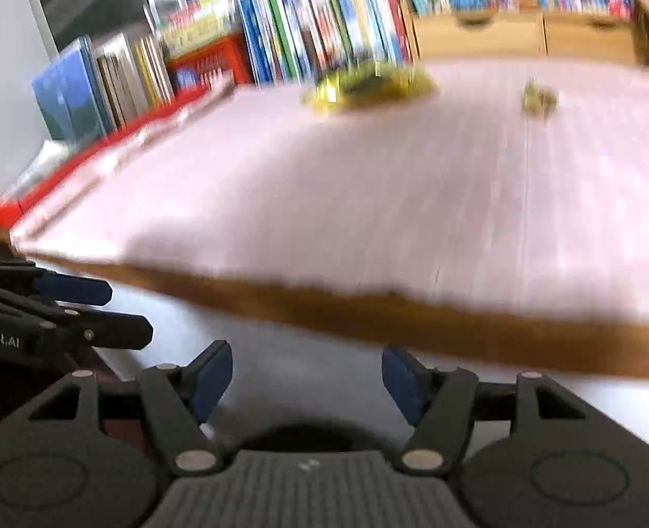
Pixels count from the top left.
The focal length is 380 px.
farther from lens, the pink table at (394, 194) or the spot at pixel (109, 133): The spot at pixel (109, 133).
the small olive scrap at (540, 98) camera range: 325 mm.
closer one (the spot at pixel (21, 330), the spot at pixel (354, 129)): The spot at pixel (21, 330).
the crumpled yellow-green wrapper at (368, 85) distance to camera: 400 mm.
closer to viewer the spot at pixel (431, 116) vs the spot at pixel (549, 140): The spot at pixel (549, 140).
camera depth of the spot at pixel (580, 59): 481 mm.
